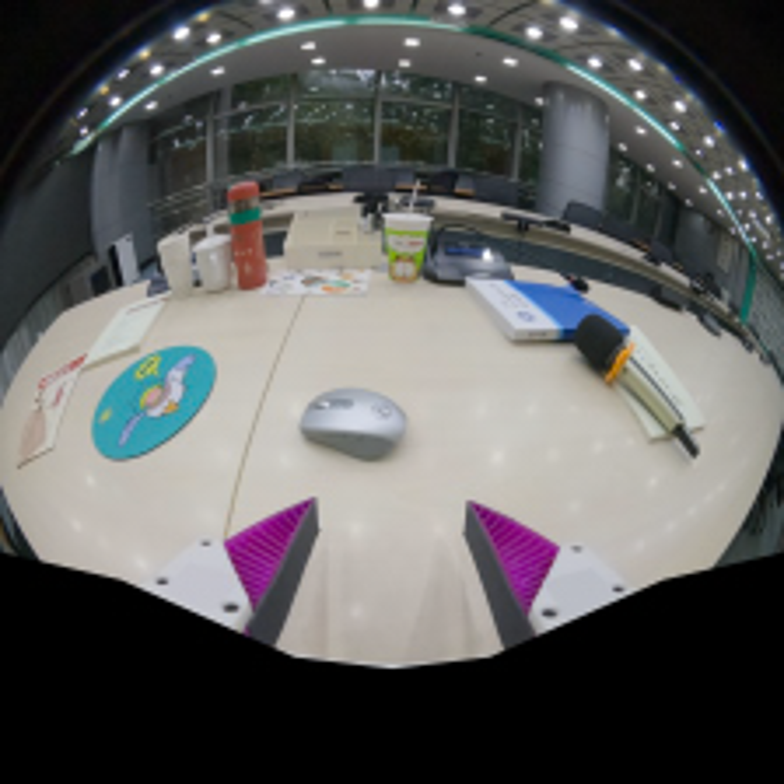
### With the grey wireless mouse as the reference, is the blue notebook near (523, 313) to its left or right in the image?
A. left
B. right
B

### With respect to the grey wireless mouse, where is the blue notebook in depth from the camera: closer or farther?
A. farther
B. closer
A

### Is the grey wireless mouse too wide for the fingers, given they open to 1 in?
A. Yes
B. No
A

